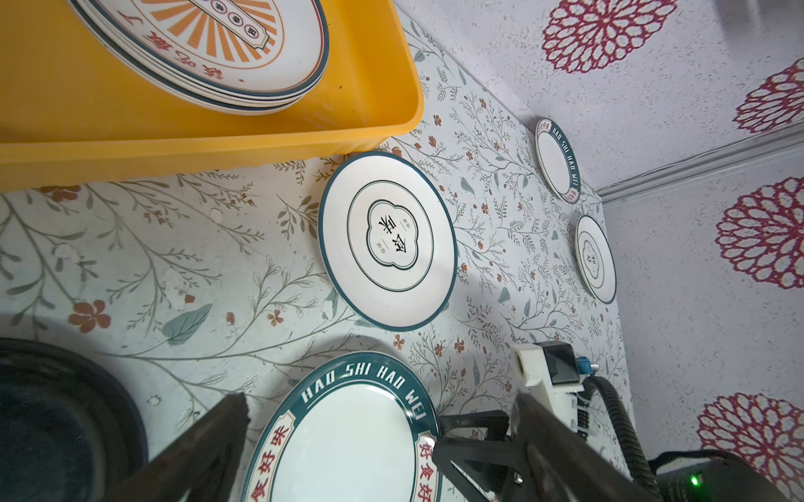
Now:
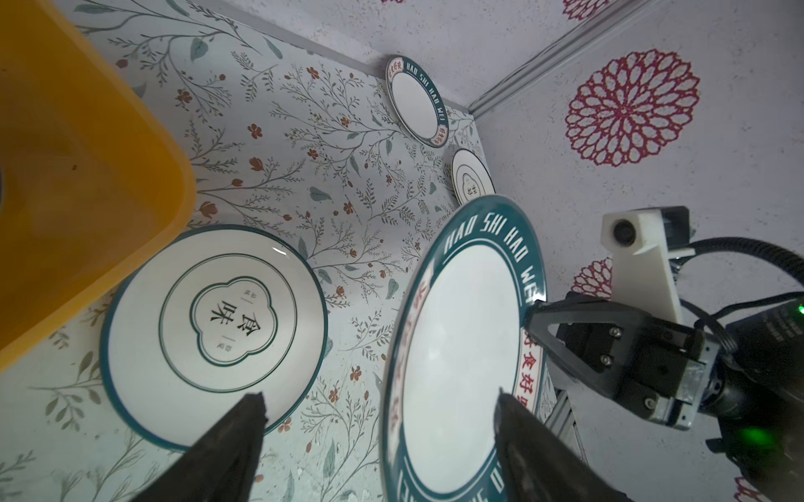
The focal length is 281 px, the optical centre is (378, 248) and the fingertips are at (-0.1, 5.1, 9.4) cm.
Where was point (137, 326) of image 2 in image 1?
[340, 199]
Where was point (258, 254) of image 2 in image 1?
[420, 199]
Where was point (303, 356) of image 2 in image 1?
[426, 297]
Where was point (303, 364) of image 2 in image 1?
[424, 304]
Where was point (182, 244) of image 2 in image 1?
[379, 159]
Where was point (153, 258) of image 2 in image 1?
[365, 157]
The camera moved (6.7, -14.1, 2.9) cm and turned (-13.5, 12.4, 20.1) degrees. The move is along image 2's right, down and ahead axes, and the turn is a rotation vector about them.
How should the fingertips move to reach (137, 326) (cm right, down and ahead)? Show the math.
In image 1: (340, 199)
Lens distortion: small
With the camera's turn undone = (340, 199) rotated by (13.5, -12.4, -20.1) degrees = (242, 152)
Disparity in y = 152 − 326 = -174 px
Pixels from centre = 152 − 248 = -96 px
Depth = (focal length × move down − pixels from centre × move ahead) / disparity = (281 × (-14.1) − (-96) × 2.9) / (-174) = (-3962.1 − (-278.4)) / (-174) = -3683.7 / (-174) = 21.2 cm
Right of the camera ≈ -18.1 cm
Down from the camera ≈ 5.5 cm
Offset = (right, down, depth) − fingertips = (-18.1, 5.5, 21.2) − (-0.1, 5.1, 9.4) = (-18.0, 0.4, 11.8) cm
If I closed now, would that point be between the fingertips? no
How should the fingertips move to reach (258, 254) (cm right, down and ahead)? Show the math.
In image 1: (420, 199)
Lens distortion: small
With the camera's turn undone = (420, 199) rotated by (13.5, -12.4, -20.1) degrees = (328, 126)
Disparity in y = 126 − 254 = -128 px
Pixels from centre = 126 − 248 = -122 px
Depth = (focal length × move down − pixels from centre × move ahead) / disparity = (281 × (-14.1) − (-122) × 2.9) / (-128) = (-3962.1 − (-353.8)) / (-128) = -3608.3 / (-128) = 28.2 cm
Right of the camera ≈ -11.9 cm
Down from the camera ≈ 0.5 cm
Offset = (right, down, depth) − fingertips = (-11.9, 0.5, 28.2) − (-0.1, 5.1, 9.4) = (-11.8, -4.6, 18.8) cm
If I closed now, would that point be between the fingertips? no
